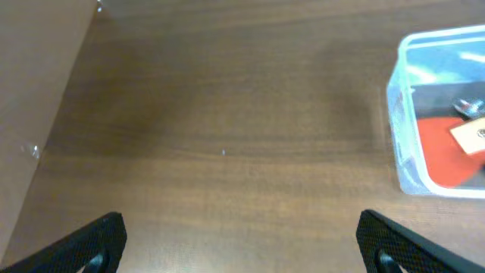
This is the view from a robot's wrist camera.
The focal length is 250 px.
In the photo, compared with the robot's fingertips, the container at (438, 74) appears higher.
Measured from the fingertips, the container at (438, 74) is 0.384 m away.
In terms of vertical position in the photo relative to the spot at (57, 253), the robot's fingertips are further up.
